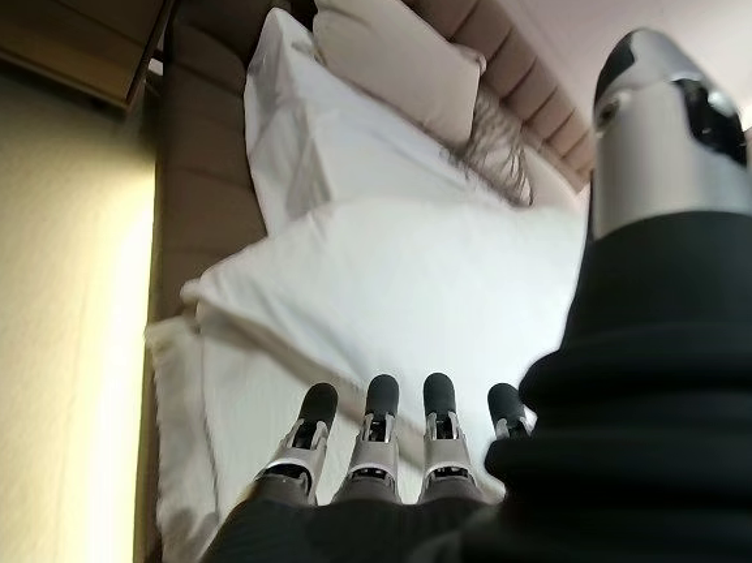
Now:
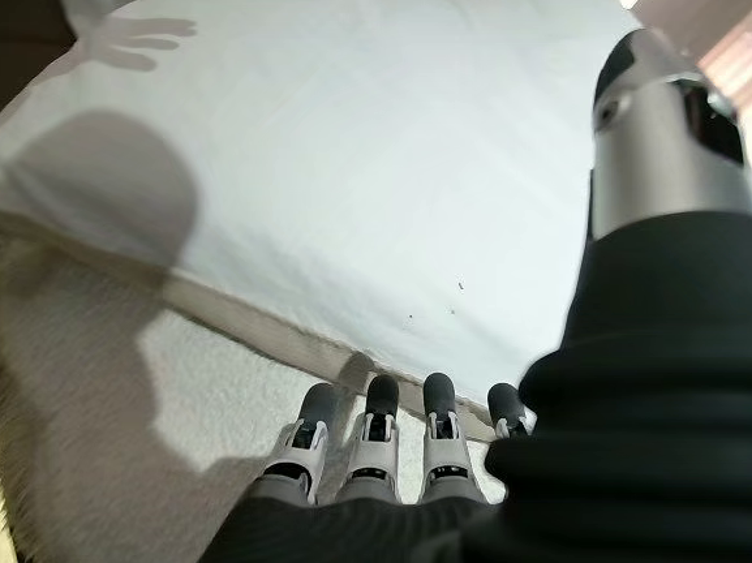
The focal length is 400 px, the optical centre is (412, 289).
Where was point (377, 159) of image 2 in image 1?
[477, 331]
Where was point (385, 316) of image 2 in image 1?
[480, 440]
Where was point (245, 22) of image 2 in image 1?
[405, 228]
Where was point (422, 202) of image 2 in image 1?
[504, 366]
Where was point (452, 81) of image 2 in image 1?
[517, 283]
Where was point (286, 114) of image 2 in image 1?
[427, 291]
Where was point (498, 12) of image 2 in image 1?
[541, 234]
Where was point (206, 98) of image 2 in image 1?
[385, 274]
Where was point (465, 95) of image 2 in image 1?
[525, 295]
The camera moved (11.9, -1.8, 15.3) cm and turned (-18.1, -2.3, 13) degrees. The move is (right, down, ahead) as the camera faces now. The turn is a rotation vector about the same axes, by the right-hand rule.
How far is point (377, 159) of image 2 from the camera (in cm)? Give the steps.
In image 1: (477, 331)
Lens distortion: small
With the camera's turn undone = (477, 331) rotated by (18.1, 2.3, -13) degrees = (489, 186)
Shift in x = 489 - 377 = 112 px
Pixels from centre = 489 - 412 = 77 px
Depth = (focal length * move right - pixels from centre * move ahead) / shift = (400 * 11.9 - 77 * 15.3) / 112 = (4760 - 1178.1) / 112 = 3581.9 / 112 = 32.0 cm
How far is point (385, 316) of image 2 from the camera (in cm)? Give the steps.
In image 1: (480, 440)
Lens distortion: small
With the camera's turn undone = (480, 440) rotated by (18.1, 2.3, -13) degrees = (509, 289)
Shift in x = 509 - 385 = 124 px
Pixels from centre = 509 - 412 = 97 px
Depth = (focal length * move right - pixels from centre * move ahead) / shift = (400 * 11.9 - 97 * 15.3) / 124 = (4760 - 1484.1) / 124 = 3275.9 / 124 = 26.4 cm
